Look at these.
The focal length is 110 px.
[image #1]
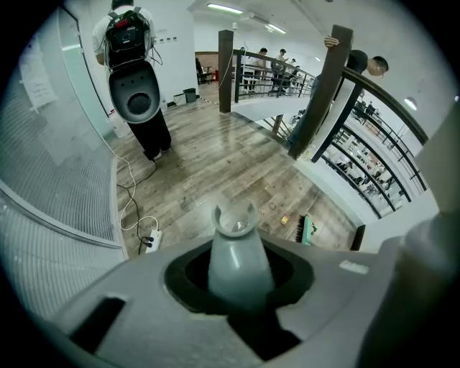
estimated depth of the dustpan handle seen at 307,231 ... 53 centimeters
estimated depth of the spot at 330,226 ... 75 centimeters
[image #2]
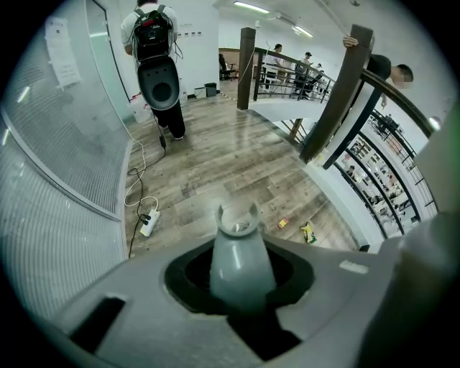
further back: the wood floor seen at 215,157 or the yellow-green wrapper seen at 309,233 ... the wood floor
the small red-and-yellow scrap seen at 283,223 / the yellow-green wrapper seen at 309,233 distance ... 22 centimeters
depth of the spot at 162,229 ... 70 centimeters
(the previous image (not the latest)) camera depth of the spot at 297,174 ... 106 centimeters
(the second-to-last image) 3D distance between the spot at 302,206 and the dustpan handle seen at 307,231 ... 39 centimeters
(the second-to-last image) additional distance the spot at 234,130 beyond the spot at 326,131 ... 67 centimeters
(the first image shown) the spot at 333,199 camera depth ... 89 centimeters
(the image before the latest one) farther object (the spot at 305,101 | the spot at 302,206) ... the spot at 305,101
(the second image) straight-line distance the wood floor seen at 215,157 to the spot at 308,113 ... 362 centimeters
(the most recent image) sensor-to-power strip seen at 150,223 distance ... 68 centimeters
